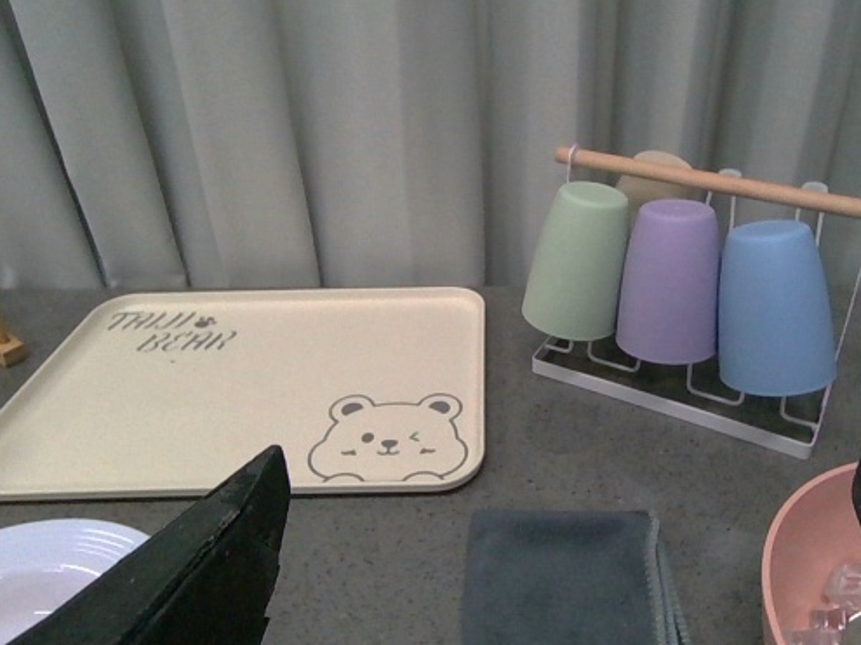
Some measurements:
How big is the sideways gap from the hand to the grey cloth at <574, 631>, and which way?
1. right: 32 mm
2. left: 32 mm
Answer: 1
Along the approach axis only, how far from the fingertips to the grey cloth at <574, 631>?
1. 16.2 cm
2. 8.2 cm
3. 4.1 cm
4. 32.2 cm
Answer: 1
